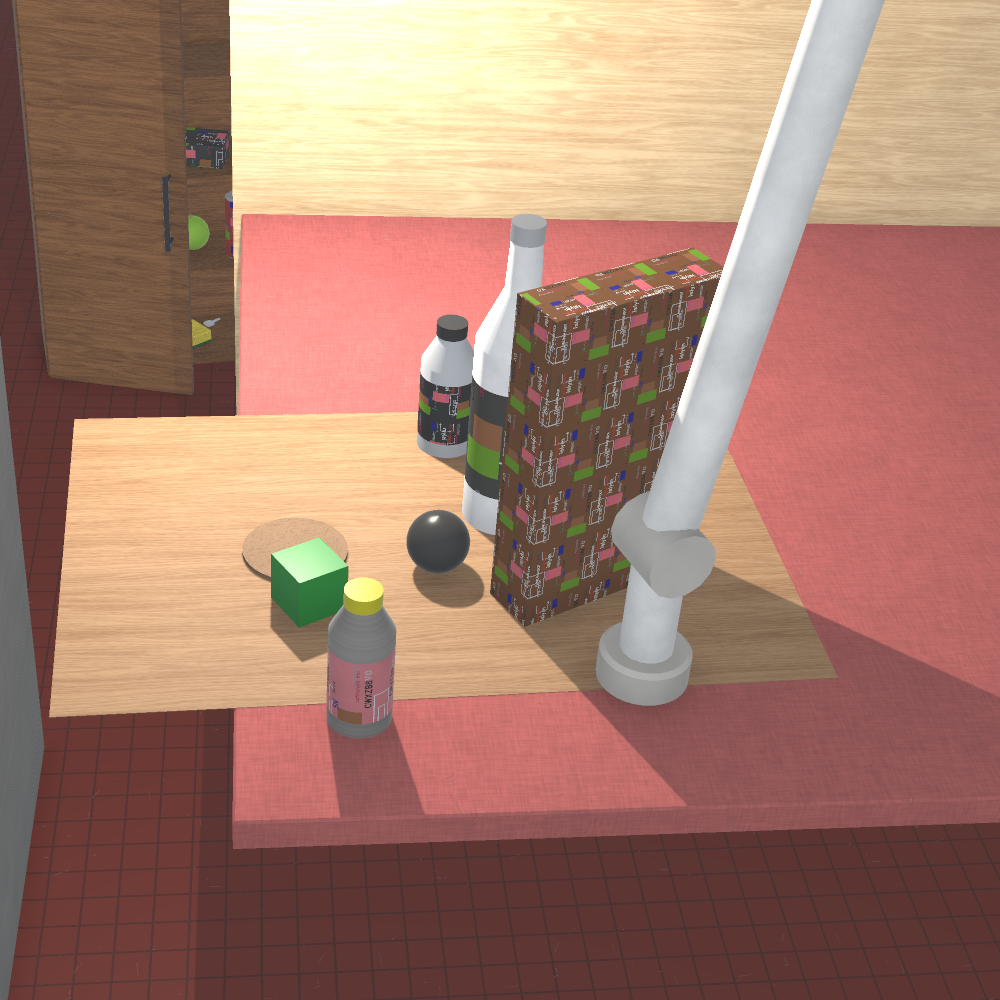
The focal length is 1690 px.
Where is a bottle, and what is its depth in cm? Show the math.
Pixel: (445, 390)
Endpoints: (439, 456), (450, 314)
Size in pixels = sqrt((450 - 439)**2 + (456 - 314)**2) = 142 px
Actual size ~ 14.3 cm
Distance = focal length * actual size / size in pixels = 1690 * 14.3 / 142 = 170.2 cm
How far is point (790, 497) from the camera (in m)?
1.652
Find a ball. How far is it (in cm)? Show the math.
Pixel: (438, 541)
Endpoints: (406, 542), (469, 542)
Size in pixels = 469 - 406 = 63 px
Actual size ~ 5.5 cm
Distance = focal length * actual size / size in pixels = 1690 * 5.5 / 63 = 147.5 cm
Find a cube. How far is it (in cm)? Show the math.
Pixel: (308, 581)
Endpoints: (297, 545), (322, 618)
Size in pixels = sqrt((322 - 297)**2 + (618 - 545)**2) = 77 px
Actual size ~ 6.6 cm
Distance = focal length * actual size / size in pixels = 1690 * 6.6 / 77 = 144.9 cm
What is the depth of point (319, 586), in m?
1.421
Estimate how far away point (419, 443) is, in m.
1.671
